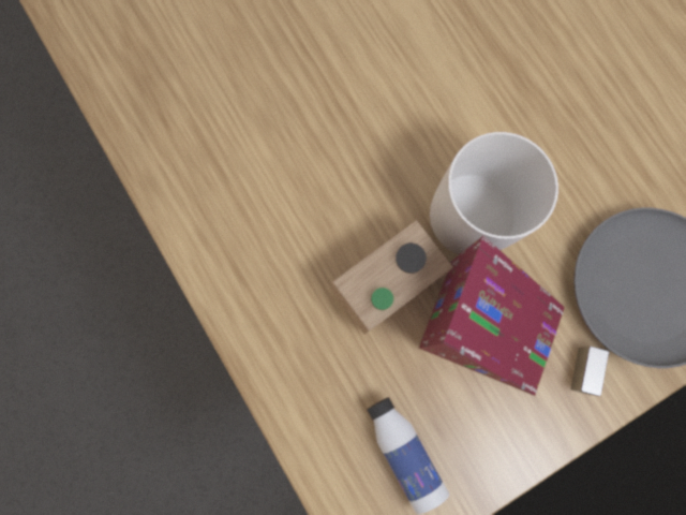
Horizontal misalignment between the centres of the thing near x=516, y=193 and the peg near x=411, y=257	4.5 inches
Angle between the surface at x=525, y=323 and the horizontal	45 degrees
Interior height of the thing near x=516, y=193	5.1 inches
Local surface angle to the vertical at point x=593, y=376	90 degrees
